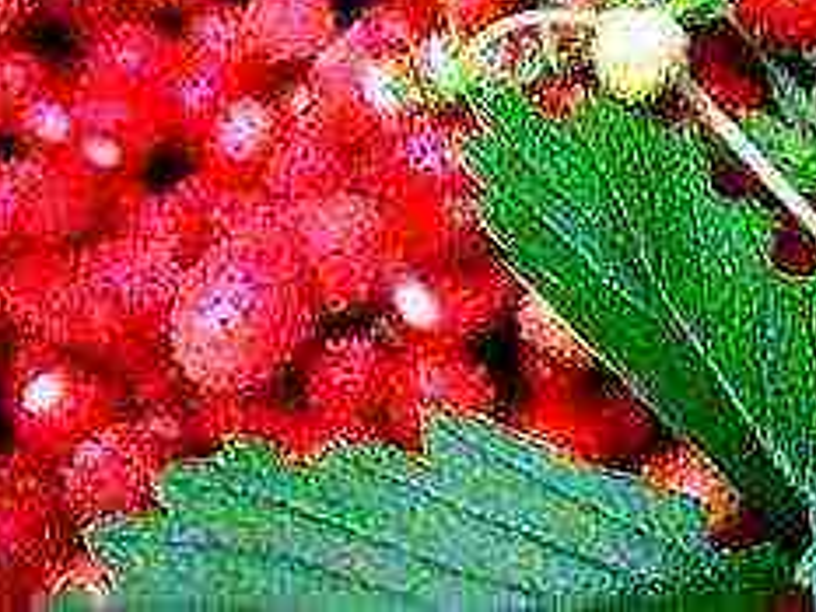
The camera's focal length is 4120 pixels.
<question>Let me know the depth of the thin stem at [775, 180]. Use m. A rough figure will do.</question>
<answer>Somewhere near 0.28 m.</answer>
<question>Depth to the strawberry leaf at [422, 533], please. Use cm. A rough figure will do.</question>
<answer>Around 27 cm.</answer>
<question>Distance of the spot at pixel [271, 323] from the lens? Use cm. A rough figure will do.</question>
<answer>Roughly 32 cm from the viewpoint.</answer>
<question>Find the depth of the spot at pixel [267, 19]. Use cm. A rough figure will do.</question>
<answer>Around 35 cm.</answer>
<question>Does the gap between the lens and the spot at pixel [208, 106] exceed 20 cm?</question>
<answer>yes</answer>
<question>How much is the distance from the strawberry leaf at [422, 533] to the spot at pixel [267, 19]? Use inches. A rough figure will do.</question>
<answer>About 4 in apart.</answer>
